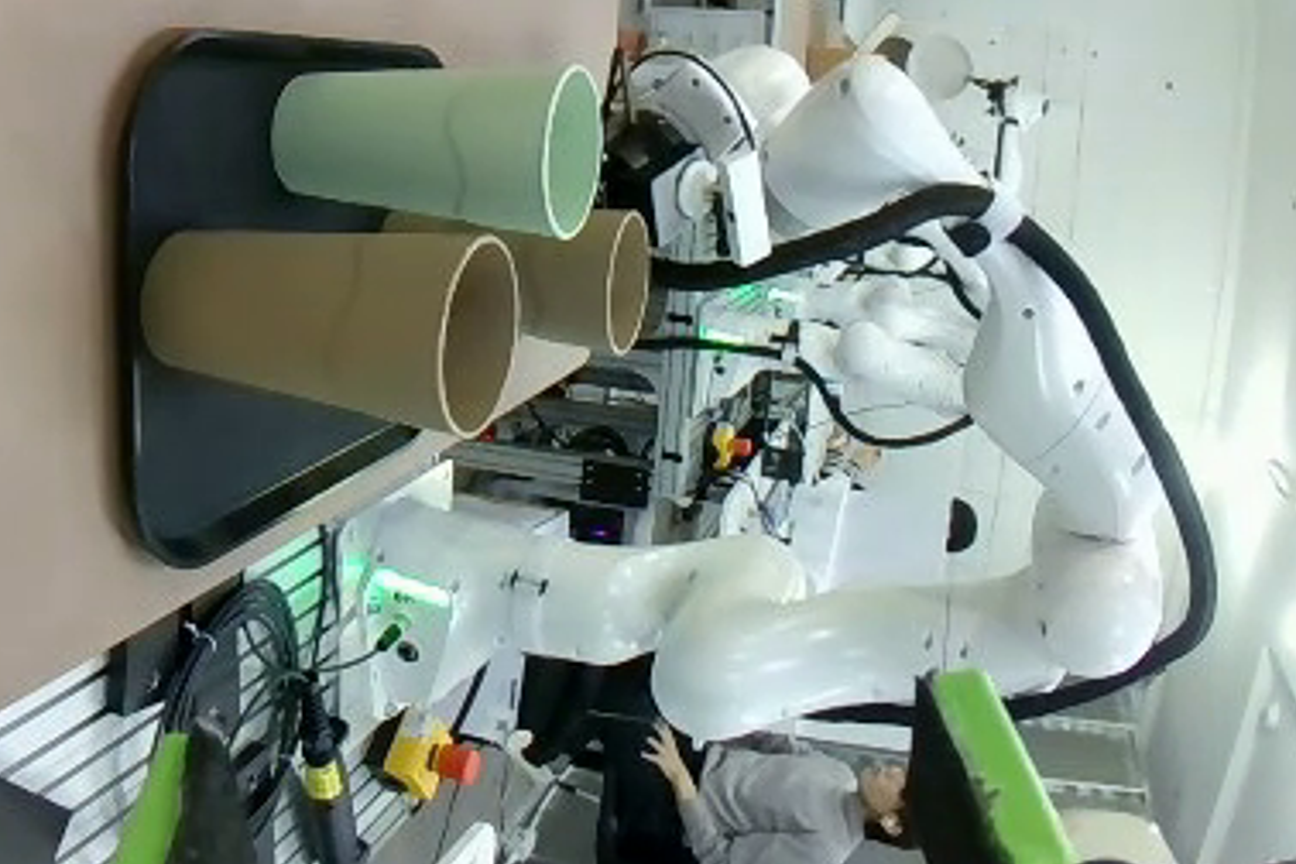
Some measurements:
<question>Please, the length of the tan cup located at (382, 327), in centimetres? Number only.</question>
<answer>17.0</answer>
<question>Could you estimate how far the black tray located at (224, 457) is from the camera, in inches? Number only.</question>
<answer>25.2</answer>
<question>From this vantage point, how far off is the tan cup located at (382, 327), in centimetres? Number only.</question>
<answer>49.9</answer>
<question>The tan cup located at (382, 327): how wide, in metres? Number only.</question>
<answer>0.072</answer>
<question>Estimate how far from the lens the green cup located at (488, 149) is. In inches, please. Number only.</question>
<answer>23.0</answer>
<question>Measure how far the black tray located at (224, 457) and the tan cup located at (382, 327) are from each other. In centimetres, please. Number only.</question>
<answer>18.2</answer>
